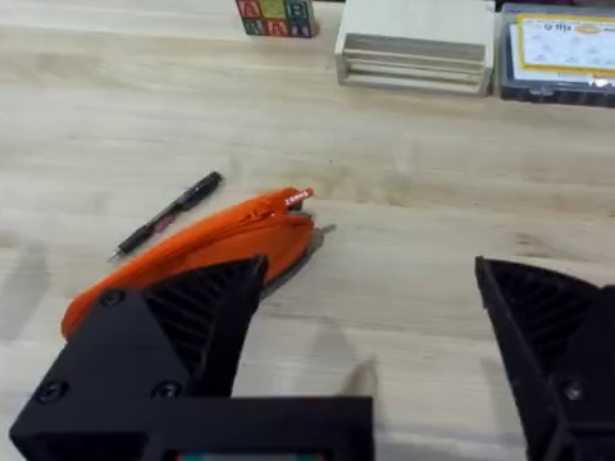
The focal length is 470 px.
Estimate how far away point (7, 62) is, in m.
0.616
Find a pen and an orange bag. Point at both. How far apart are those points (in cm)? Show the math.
Pen: pixel (205, 186), depth ≈ 51.7 cm
Orange bag: pixel (251, 229), depth ≈ 40.9 cm
Offset across the image ≈ 9.0 cm
Depth offset = 51.7 - 40.9 = 10.8 cm
Total distance = sqrt(offset across the image^2 + depth offset^2) = sqrt(9.0^2 + 10.8^2) = 14.1 cm
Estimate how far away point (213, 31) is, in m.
0.635
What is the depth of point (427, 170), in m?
0.532
